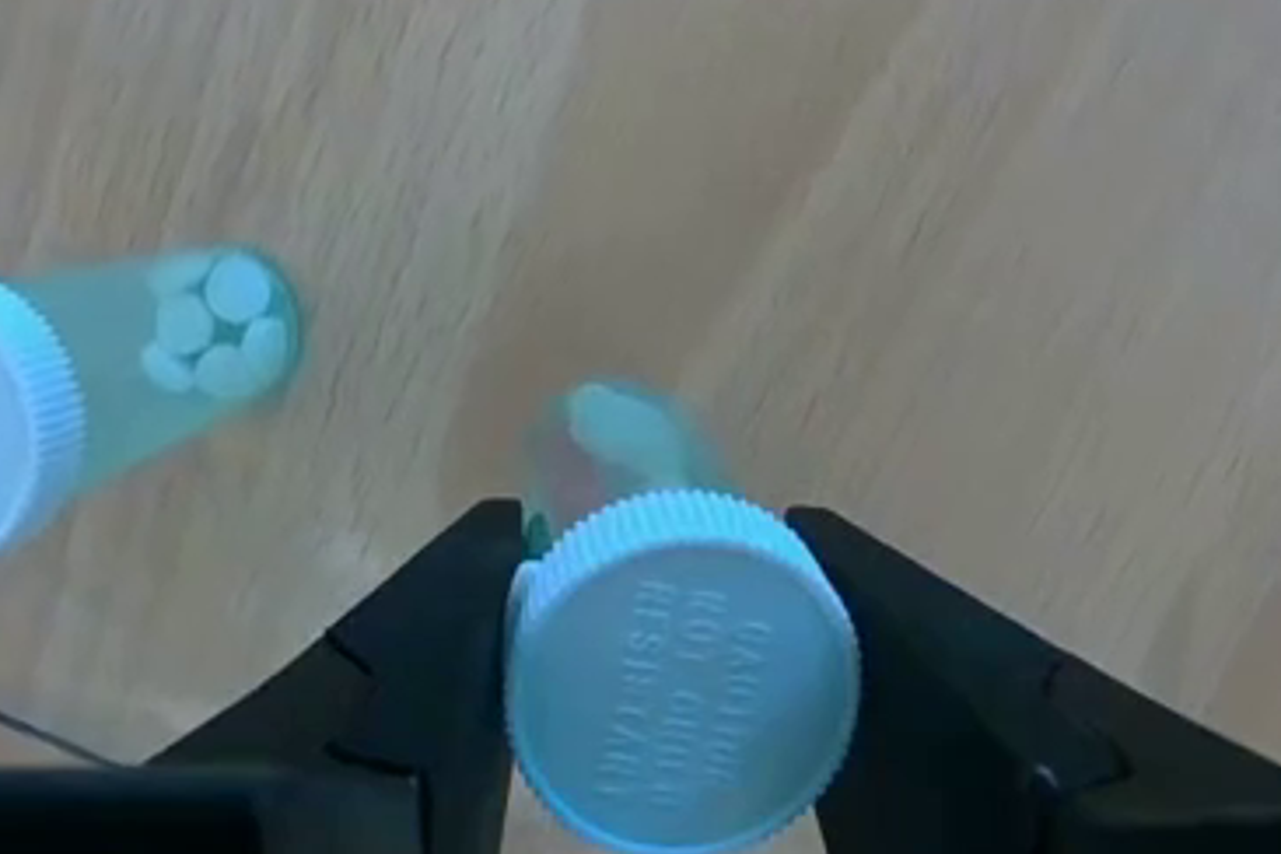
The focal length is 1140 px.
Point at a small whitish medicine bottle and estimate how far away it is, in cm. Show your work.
Position in the image: (684, 652)
Edge pixels: (511, 611), (853, 640)
Size in pixels = sqrt((853 - 511)^2 + (640 - 611)^2) = 343 px
Actual size: about 2.5 cm
Depth = focal length * actual size / size in pixels = 1140 * 2.5 / 343 = 8.3 cm
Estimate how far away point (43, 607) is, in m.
0.170
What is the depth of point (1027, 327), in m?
0.136
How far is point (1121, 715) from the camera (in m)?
0.064
